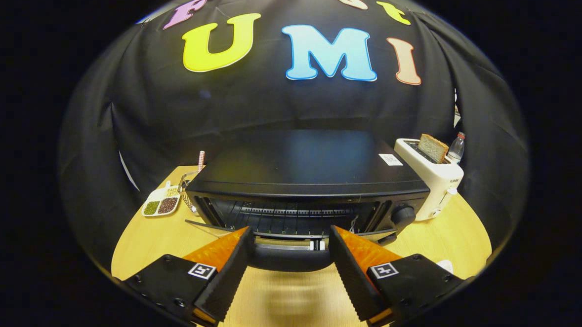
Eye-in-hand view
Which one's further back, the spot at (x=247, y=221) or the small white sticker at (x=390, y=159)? The spot at (x=247, y=221) is the more distant one.
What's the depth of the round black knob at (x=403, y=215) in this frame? The camera is 15.8 centimetres from the round black knob at (x=403, y=215).
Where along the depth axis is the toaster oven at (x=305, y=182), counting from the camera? It's about 18.5 centimetres away.
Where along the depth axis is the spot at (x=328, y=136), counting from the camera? I'd say 32.1 centimetres.
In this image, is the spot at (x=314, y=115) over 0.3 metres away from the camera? yes
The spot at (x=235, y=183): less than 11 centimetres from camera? no
